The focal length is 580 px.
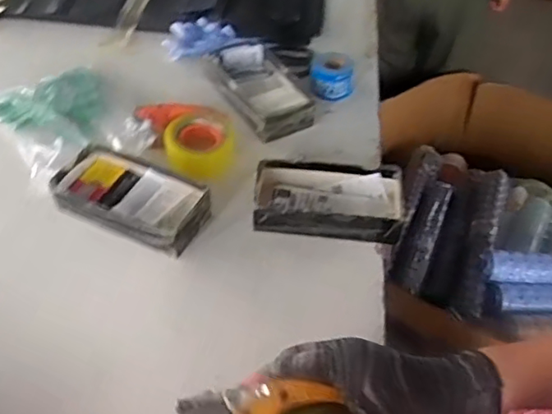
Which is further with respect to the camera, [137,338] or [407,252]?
[407,252]

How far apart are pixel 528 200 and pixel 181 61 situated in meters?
0.883

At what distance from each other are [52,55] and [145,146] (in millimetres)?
399

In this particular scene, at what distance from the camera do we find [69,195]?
81.8 cm

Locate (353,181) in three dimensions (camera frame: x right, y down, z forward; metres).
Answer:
(0.120, -0.040, 0.896)

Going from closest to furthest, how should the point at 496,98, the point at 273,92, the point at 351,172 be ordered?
the point at 351,172, the point at 273,92, the point at 496,98

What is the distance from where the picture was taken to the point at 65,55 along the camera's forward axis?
1189mm

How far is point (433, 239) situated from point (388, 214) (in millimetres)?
431

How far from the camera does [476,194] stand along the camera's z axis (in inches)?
56.00

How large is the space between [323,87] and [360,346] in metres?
0.741

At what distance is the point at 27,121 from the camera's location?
1001 mm

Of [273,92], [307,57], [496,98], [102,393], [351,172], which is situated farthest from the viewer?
[496,98]

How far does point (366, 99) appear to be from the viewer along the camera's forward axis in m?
1.108

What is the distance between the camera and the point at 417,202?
139.9 centimetres

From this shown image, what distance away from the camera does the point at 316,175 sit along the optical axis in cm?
89.6

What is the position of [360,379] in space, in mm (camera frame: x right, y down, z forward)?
(58, 119, 397)

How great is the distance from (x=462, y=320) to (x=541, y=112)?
87.7 centimetres

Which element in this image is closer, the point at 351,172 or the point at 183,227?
the point at 183,227

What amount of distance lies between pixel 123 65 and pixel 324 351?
3.048 feet

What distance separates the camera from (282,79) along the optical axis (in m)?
1.077

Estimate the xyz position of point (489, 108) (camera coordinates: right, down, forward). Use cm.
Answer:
(62.0, -28.7, 167.4)

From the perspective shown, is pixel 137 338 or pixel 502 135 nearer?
pixel 137 338

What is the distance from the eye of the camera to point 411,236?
129.2 centimetres
